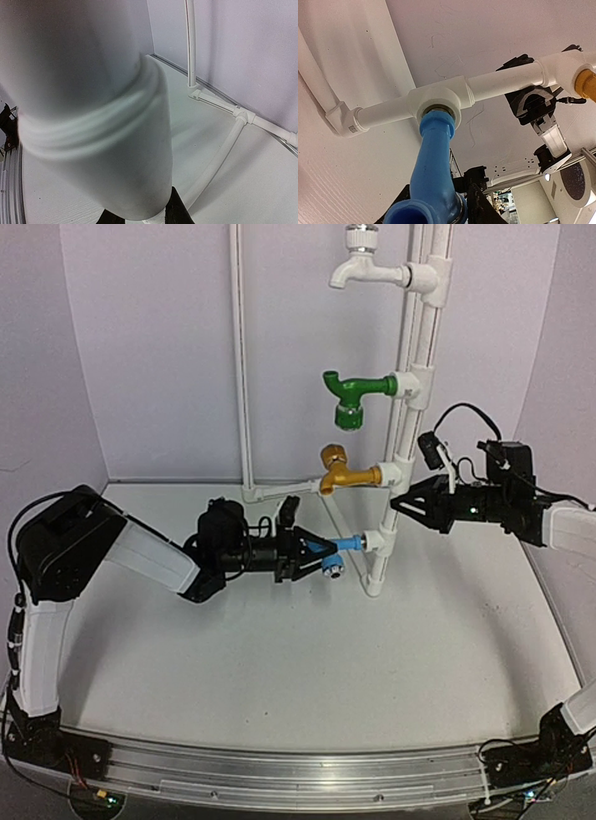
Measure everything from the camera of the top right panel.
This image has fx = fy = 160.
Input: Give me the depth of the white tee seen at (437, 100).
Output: 5.0 inches
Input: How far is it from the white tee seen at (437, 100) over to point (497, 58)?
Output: 19.9 inches
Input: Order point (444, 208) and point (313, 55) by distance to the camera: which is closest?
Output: point (444, 208)
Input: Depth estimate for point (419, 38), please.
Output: 21.4 inches
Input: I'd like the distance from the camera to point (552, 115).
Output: 11.8 inches
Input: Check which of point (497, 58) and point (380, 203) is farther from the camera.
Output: point (497, 58)
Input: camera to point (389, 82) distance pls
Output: 15.4 inches
